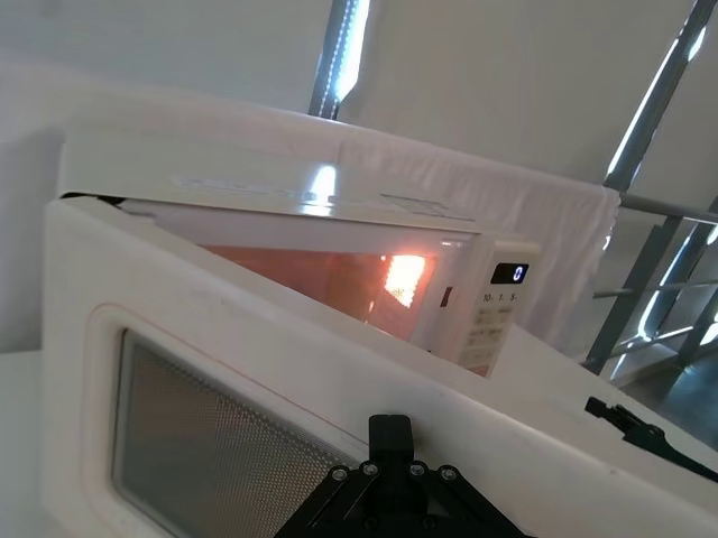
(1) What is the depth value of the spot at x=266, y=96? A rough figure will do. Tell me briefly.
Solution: 82 centimetres, roughly.
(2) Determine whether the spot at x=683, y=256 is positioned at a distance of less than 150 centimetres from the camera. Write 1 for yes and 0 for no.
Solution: 0
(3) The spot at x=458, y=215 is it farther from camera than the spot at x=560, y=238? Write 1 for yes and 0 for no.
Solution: 0
